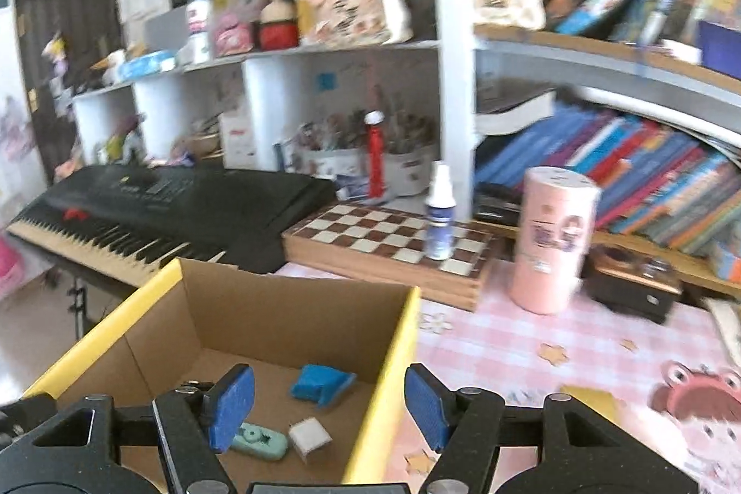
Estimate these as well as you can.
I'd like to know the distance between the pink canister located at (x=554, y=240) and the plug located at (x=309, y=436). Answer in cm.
32.3
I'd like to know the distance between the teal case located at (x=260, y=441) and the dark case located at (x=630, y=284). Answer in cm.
45.7
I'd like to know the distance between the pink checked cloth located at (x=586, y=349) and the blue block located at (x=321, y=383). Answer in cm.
29.6
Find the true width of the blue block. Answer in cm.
4.3
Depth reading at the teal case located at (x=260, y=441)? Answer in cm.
31.2
